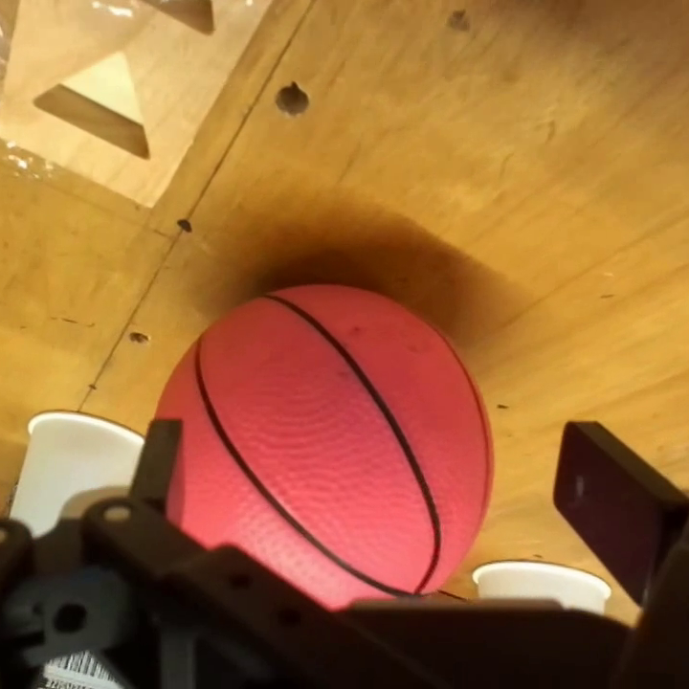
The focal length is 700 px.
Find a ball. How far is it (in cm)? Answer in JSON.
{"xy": [334, 421], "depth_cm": 19.6}
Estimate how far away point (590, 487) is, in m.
0.146
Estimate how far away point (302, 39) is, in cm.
18.1
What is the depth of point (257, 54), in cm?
18.7
